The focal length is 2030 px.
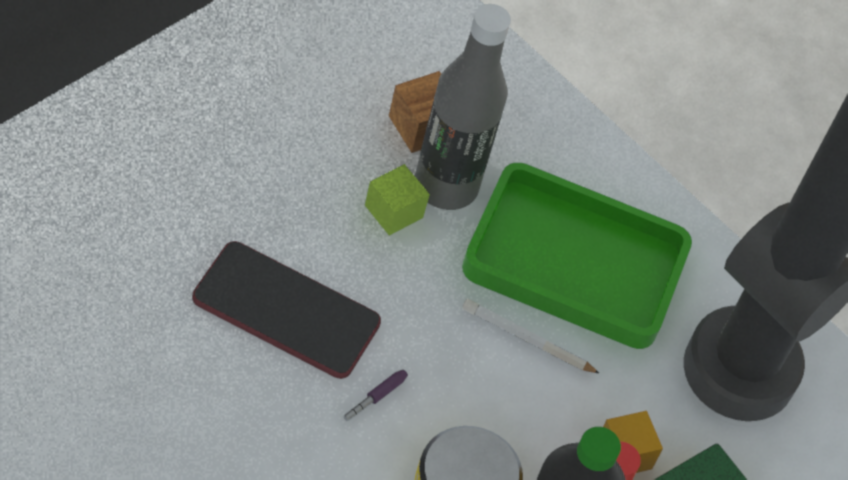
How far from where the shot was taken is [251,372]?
1692 mm

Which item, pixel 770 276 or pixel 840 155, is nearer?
pixel 840 155

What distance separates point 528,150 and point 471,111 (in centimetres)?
17.8

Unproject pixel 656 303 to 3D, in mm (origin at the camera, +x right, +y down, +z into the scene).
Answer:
(205, 56, 1789)

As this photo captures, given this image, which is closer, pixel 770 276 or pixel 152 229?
pixel 770 276

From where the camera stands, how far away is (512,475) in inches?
64.36

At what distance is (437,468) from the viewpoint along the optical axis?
162.8 cm

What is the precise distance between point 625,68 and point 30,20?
145.4cm

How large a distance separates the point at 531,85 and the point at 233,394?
44.2 centimetres

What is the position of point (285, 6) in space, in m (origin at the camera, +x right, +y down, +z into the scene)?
(-0.131, -0.221, 1.918)

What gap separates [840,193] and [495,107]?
0.331 m

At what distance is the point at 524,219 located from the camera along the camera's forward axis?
181.8 centimetres

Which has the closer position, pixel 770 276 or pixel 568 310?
pixel 770 276

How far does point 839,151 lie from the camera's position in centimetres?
147.3

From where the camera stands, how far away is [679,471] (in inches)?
65.55

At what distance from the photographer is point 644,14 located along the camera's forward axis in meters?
3.178

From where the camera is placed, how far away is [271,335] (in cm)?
170.5

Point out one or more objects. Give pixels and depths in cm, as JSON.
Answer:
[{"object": "tray", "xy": [577, 255], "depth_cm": 180.5}, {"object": "phone", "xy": [287, 309], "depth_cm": 172.2}]
